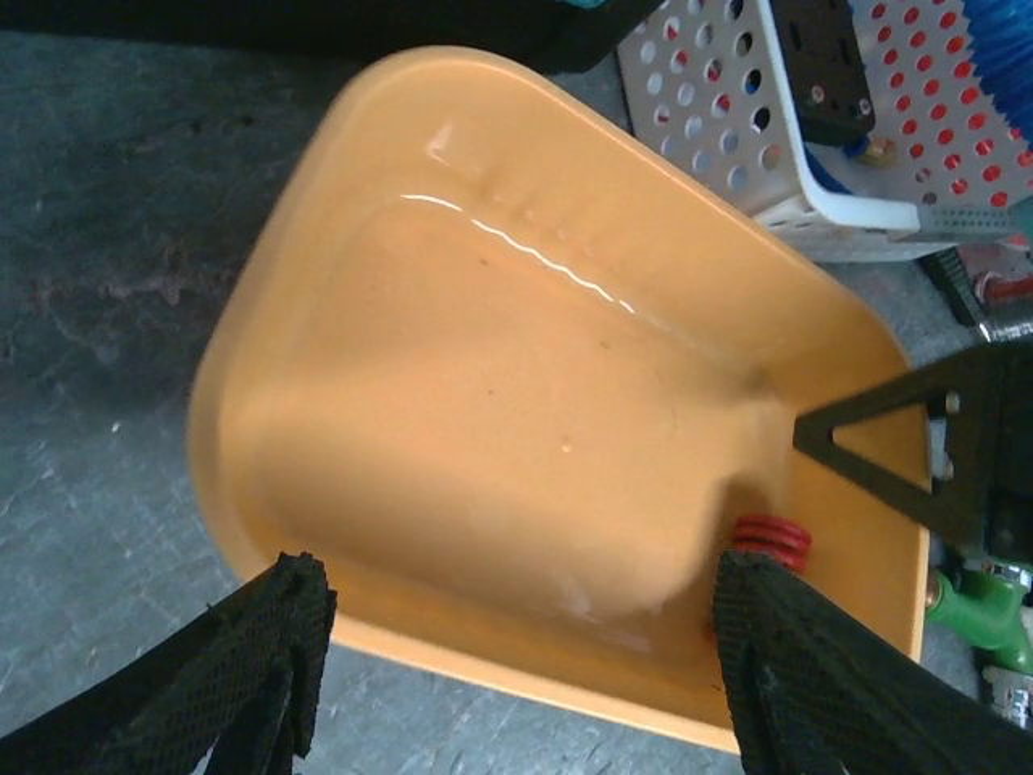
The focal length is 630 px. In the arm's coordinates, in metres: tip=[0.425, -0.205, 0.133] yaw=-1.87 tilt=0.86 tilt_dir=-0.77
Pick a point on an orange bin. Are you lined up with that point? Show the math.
Orange bin: pixel (486, 339)
Where the gripper would land if it went straight down: (367, 601)
Gap right in the image ≈ 0.039 m
Gap up in the image ≈ 0.091 m
Image right, in the arm's axes = (cos(yaw), sin(yaw)) = (cos(-1.87), sin(-1.87)) = (-0.295, -0.956)
Image up, in the arm's axes = (-sin(yaw), cos(yaw)) = (0.956, -0.295)
Move = gap right × image right + gap up × image up = 0.039 × (-0.295, -0.956) + 0.091 × (0.956, -0.295) = (0.075, -0.064) m
Goal = tip + move = (0.425, -0.205) + (0.075, -0.064) = (0.500, -0.269) m
Length of the move = √(0.075² + (-0.064)²) = 0.099 m
Lined up (within 0.02 m)? 0.099 ≥ 0.02, so no
